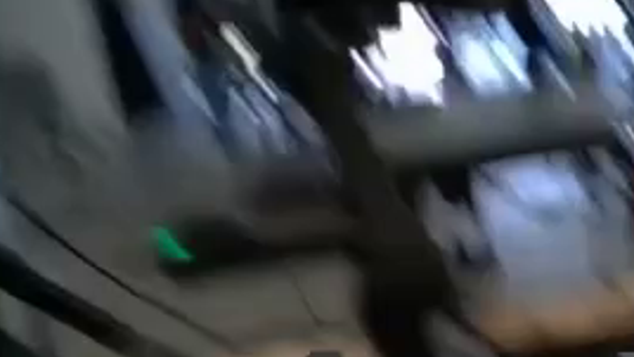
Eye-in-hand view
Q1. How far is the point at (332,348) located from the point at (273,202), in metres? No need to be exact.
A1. About 0.39 metres apart.

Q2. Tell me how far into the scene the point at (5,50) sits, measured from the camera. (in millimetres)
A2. Somewhere near 5022 millimetres.

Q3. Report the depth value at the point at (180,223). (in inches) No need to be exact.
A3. The point at (180,223) sits about 44 inches away.

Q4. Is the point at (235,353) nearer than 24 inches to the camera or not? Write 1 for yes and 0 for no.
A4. 0

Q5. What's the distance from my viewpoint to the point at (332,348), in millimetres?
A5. Roughly 836 millimetres from the viewpoint.

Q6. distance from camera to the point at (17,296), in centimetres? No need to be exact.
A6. Its depth is about 65 centimetres.

